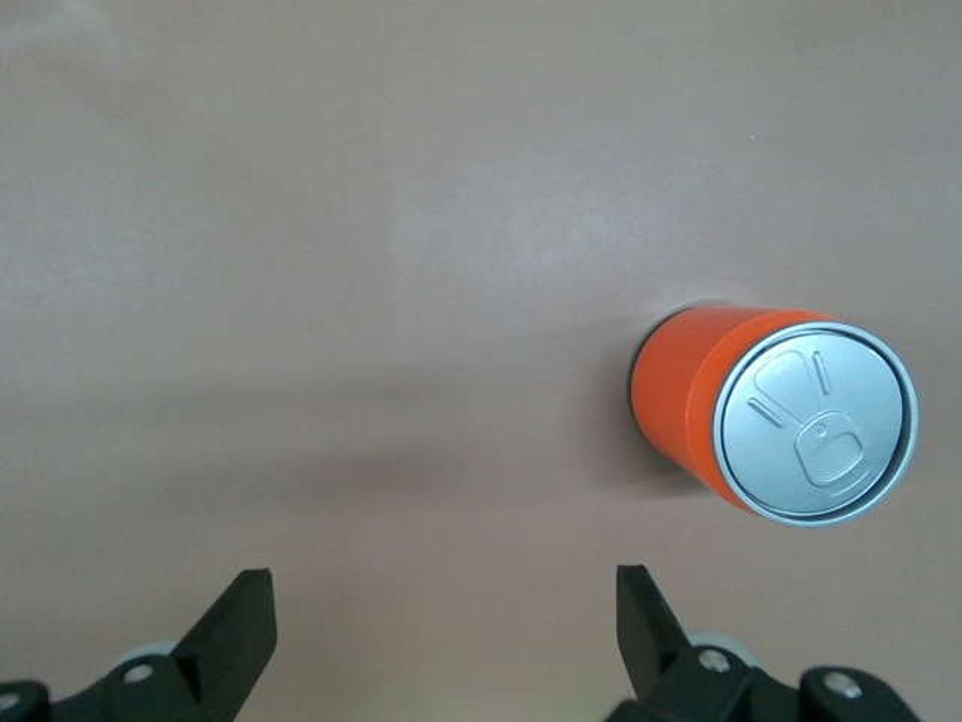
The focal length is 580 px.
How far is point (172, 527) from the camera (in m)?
0.661
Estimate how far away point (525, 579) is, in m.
0.680
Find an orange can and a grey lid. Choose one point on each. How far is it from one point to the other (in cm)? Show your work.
Orange can: pixel (786, 406), depth ≈ 46.1 cm
Grey lid: pixel (816, 414), depth ≈ 46.2 cm
Gap across the image ≈ 2.6 cm
Depth gap = 46.2 − 46.1 = 0.1 cm
Total distance = √(gap across the image² + depth gap²) = √(2.6² + 0.1²) = 2.6 cm
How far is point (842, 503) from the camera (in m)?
0.472
